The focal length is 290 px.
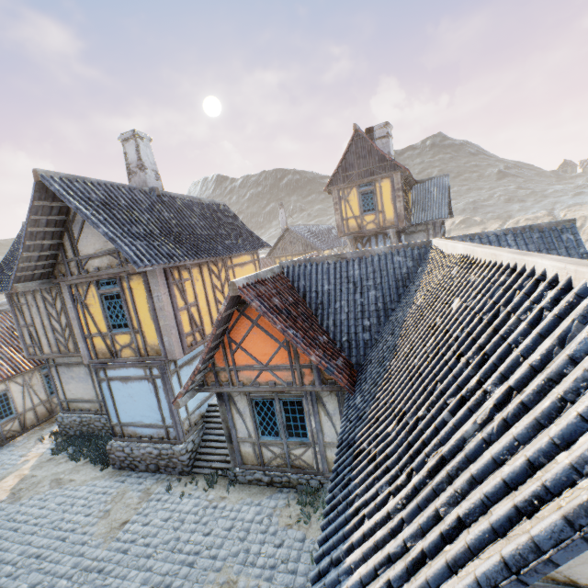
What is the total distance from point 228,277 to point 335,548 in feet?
35.5

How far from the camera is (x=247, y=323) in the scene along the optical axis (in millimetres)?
7504

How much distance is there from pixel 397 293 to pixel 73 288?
34.3 ft

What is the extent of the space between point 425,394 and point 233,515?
7536mm

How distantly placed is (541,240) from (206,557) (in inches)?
444

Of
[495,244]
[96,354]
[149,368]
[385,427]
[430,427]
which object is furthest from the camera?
[96,354]

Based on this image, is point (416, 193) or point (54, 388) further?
point (416, 193)

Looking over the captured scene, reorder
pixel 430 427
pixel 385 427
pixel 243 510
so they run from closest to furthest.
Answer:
pixel 430 427 → pixel 385 427 → pixel 243 510

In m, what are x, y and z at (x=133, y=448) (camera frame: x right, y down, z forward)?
(-5.62, 5.43, 10.30)

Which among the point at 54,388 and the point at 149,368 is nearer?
the point at 149,368

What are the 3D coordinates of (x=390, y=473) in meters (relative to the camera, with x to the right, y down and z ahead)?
(1.00, 1.85, 3.03)

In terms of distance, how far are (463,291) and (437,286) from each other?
1.31 metres

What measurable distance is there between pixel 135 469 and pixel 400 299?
10.7 metres

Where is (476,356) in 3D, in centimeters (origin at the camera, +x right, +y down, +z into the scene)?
(177, 61, 286)

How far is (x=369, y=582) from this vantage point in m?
2.39

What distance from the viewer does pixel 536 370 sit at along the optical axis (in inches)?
81.9

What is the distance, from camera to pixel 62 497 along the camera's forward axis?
32.2 ft

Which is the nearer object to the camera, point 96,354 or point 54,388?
point 96,354

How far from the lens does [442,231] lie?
70.4ft

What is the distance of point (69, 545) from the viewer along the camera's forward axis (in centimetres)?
800

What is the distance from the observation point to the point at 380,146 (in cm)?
2289

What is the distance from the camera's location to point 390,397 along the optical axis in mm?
4375

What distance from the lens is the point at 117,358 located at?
32.9ft
